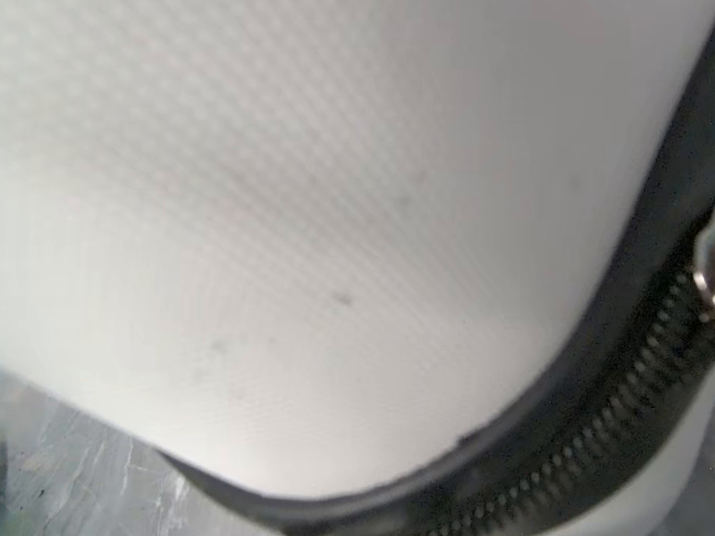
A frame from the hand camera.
Relative to the camera, the point at x=704, y=518 is deeper than the point at x=137, y=152 by 0.099 m.
Measured from the camera, the farther of the point at x=123, y=505 and the point at x=36, y=58 is the point at x=123, y=505.
Looking through the camera, the point at x=679, y=509 is about 0.147 m away.
As the crow flies, the point at x=137, y=152 to the point at x=679, y=509 is 0.167 m.
From the viewpoint of this photo, the point at x=28, y=148 is 0.043 m away.
